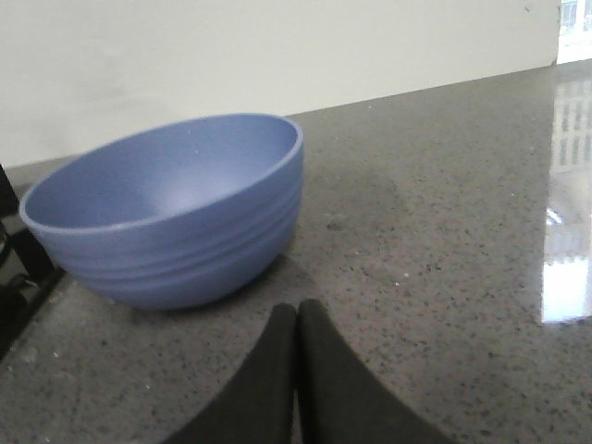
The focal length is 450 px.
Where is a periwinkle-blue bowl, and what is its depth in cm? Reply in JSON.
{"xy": [171, 215], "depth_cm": 18.1}
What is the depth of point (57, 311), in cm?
27.3
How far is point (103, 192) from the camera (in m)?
0.285
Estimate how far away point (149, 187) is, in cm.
30.8
